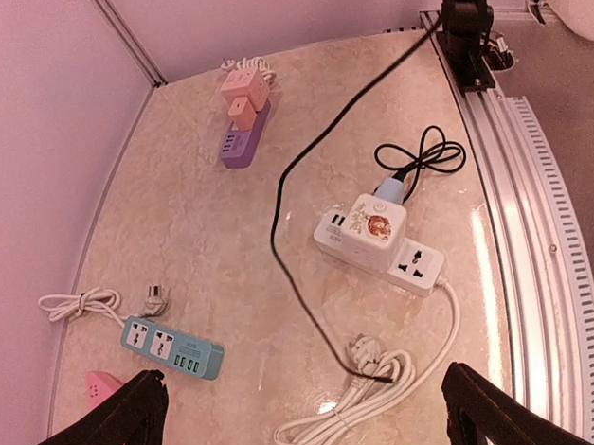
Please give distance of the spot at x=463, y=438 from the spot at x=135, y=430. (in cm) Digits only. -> 9.6
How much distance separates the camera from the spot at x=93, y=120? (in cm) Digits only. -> 64.4
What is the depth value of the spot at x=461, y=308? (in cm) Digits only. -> 34.5
